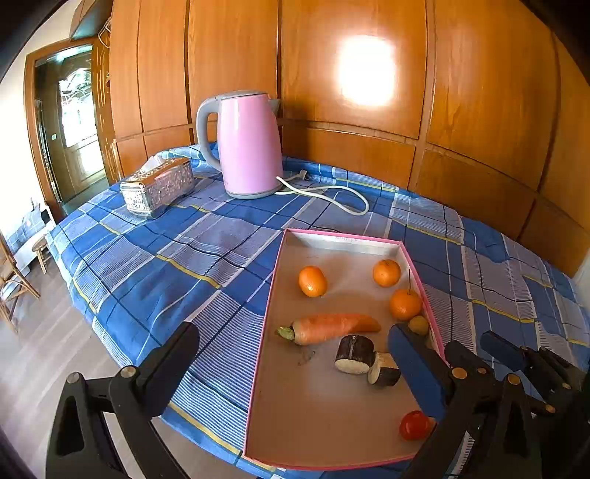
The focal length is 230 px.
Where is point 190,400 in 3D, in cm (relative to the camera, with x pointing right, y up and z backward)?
(-10.3, -14.5, -17.7)

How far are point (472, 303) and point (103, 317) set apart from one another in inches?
22.58

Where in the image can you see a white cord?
(331,193)

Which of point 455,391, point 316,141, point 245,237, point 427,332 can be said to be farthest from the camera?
point 316,141

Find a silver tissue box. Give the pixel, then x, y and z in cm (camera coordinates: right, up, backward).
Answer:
[157, 188], at (-31.0, 15.7, -43.4)

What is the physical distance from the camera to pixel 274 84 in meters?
0.499

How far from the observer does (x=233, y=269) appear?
31.7 cm

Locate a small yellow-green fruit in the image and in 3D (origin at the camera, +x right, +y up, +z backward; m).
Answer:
(419, 324), at (0.146, -0.078, -0.224)

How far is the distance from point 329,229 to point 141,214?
17.27 inches

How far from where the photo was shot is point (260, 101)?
37.7 centimetres

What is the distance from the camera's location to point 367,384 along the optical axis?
190 millimetres

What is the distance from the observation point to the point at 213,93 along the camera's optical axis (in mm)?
575

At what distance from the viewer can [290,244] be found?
351 mm

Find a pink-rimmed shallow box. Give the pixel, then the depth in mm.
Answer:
[276,281], 272 mm

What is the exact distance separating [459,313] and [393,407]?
0.593 feet

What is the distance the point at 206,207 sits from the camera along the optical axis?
0.472 meters

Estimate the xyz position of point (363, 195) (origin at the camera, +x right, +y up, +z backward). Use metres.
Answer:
(0.167, 0.147, -0.511)

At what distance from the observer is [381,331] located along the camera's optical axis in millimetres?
240

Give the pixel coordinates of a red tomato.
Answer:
[414,425]

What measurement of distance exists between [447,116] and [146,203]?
2.382ft

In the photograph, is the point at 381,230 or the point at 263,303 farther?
the point at 381,230

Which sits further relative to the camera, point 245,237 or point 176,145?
point 176,145

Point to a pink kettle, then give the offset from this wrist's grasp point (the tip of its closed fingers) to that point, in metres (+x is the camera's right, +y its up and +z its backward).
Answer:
(249, 147), offset (-0.092, 0.263, -0.301)
